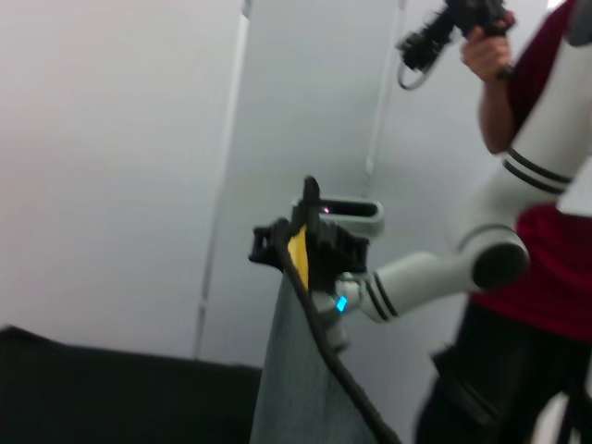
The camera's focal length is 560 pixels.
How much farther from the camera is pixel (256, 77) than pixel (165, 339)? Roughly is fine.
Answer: 49 centimetres farther.
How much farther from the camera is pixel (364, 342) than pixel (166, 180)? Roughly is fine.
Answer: 56 centimetres farther.
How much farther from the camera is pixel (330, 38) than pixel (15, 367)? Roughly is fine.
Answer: 64 centimetres farther.
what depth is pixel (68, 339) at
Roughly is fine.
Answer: I'd estimate 91 centimetres.
